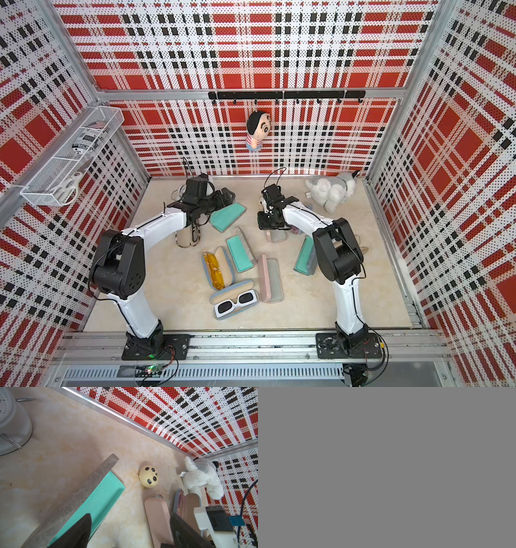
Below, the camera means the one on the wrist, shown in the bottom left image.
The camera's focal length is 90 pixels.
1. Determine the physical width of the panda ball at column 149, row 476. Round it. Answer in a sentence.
The estimated width of the panda ball at column 149, row 476 is 6 centimetres.
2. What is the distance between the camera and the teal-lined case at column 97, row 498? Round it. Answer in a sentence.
In camera coordinates, the teal-lined case at column 97, row 498 has a depth of 21 centimetres.
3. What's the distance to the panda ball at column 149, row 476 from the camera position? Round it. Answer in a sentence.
Seen from the camera, the panda ball at column 149, row 476 lies at a depth of 27 centimetres.
